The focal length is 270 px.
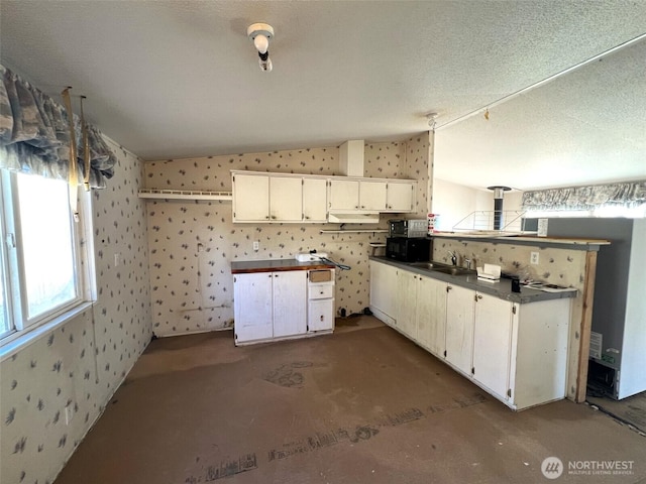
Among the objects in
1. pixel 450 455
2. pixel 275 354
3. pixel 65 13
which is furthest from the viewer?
pixel 275 354

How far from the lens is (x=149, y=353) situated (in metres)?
3.04

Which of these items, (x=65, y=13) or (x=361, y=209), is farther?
(x=361, y=209)

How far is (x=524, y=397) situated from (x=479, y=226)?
6.00 metres

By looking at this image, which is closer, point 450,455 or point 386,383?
point 450,455

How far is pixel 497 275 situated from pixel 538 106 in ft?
5.67

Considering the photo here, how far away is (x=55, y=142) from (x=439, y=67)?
2247 mm

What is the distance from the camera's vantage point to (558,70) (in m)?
1.94

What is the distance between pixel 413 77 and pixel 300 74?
2.69ft

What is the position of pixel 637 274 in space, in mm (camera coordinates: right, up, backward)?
(2501, -261, -2172)

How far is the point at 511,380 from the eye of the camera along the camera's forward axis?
2082mm

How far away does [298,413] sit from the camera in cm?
209

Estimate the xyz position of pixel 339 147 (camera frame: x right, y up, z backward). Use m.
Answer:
(0.24, 1.36, -3.94)

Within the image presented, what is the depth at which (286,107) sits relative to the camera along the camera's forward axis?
85.7 inches

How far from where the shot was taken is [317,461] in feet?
5.49

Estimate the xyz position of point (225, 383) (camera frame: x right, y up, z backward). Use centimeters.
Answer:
(-89, -129, -249)

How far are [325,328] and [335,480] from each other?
6.51ft

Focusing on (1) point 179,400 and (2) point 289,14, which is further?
(1) point 179,400

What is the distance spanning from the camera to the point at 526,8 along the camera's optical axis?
1313 mm

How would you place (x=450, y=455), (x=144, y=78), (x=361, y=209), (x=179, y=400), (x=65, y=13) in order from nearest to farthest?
(x=65, y=13) → (x=144, y=78) → (x=450, y=455) → (x=179, y=400) → (x=361, y=209)

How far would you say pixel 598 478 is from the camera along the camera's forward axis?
1.57m

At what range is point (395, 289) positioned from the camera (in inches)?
141

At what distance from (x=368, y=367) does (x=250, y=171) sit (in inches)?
101
